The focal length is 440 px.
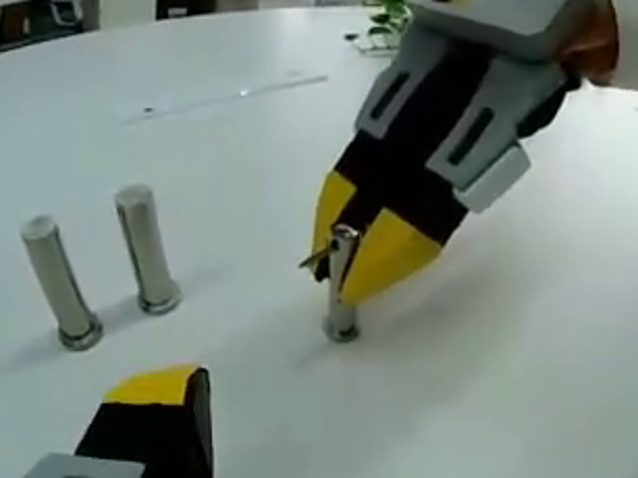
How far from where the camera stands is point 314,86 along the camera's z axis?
1.788 feet

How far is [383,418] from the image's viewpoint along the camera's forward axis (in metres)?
0.182

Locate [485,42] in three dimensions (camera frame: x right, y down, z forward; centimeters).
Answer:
(6.7, -8.2, 16.0)

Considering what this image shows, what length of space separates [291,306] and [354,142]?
95 mm

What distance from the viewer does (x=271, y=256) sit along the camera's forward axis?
27.1 centimetres

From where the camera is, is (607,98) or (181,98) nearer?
(181,98)

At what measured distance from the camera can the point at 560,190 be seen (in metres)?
0.354

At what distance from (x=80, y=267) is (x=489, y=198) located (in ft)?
0.791

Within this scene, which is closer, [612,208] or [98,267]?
[98,267]

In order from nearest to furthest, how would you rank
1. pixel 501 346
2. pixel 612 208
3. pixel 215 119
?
pixel 501 346 → pixel 612 208 → pixel 215 119

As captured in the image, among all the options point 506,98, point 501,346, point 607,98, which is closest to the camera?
point 506,98

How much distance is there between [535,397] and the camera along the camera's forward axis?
184 millimetres

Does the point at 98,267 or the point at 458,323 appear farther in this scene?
the point at 98,267

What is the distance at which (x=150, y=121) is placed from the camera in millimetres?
428

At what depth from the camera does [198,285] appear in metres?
0.247

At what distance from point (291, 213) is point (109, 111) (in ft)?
0.956

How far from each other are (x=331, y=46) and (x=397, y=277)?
26.52 inches

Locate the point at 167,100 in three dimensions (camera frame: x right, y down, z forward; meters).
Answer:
(-0.187, -0.151, 0.480)

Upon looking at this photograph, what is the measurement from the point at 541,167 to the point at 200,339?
0.352 m

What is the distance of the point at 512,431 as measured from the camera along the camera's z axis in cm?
17.1

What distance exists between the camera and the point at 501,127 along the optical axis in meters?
0.153

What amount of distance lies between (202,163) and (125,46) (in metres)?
0.502

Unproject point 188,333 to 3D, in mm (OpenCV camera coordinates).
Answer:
(-70, 49, 218)
